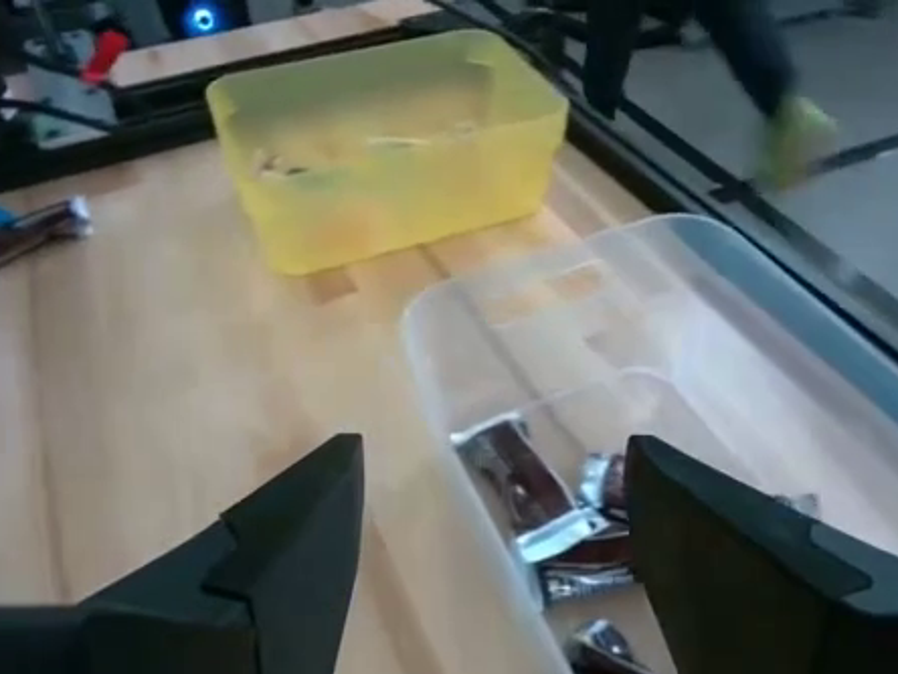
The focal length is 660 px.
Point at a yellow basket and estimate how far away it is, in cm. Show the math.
Pixel: (403, 183)
Edges: (236, 181), (565, 105)
Size in pixels = sqrt((565 - 236)^2 + (181 - 105)^2) = 338 px
Real size ≈ 18.0 cm
Distance from the camera = focal length * real size / size in pixels = 660 * 18.0 / 338 = 35.1 cm
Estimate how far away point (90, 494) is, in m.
0.28
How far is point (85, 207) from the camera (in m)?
0.41
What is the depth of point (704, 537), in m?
0.08
